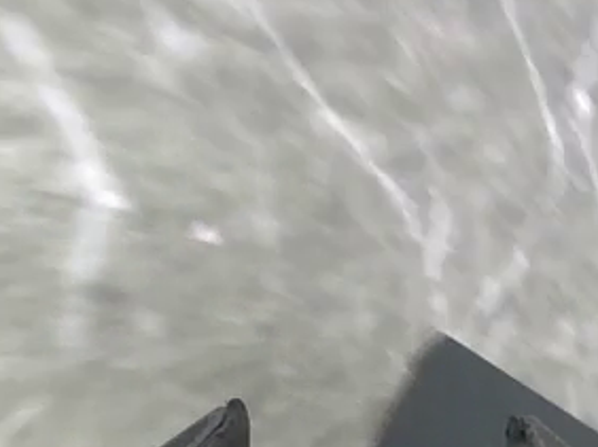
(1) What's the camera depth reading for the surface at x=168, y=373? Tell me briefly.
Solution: 32.6 cm or so.
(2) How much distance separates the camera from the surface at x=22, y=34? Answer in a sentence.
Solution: That's 38.0 cm.
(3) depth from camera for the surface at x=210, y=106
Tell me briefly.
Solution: Maybe 39.0 cm.
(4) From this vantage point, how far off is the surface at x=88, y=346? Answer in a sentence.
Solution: It's 32.3 cm away.
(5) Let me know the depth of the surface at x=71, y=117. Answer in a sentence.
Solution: The surface at x=71, y=117 sits about 36.8 cm away.
